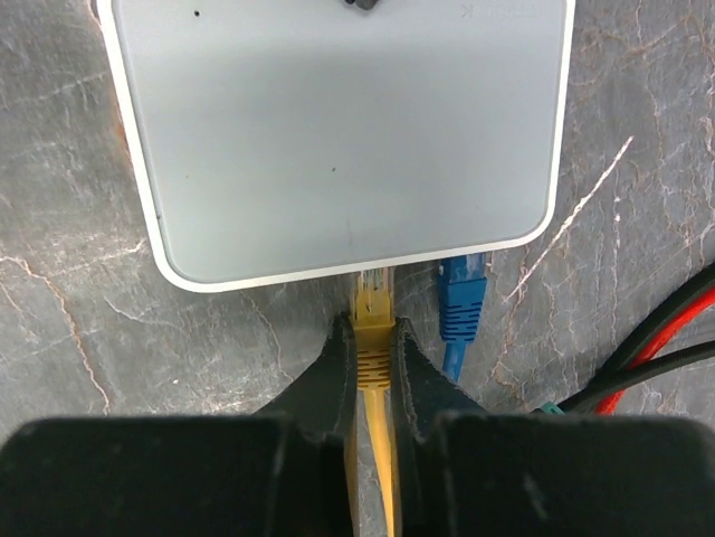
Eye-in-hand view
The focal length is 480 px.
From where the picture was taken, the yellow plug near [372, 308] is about 14 cm away.
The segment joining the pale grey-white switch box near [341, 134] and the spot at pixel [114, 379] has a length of 10 cm.
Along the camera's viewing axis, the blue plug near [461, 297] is 15 cm out.
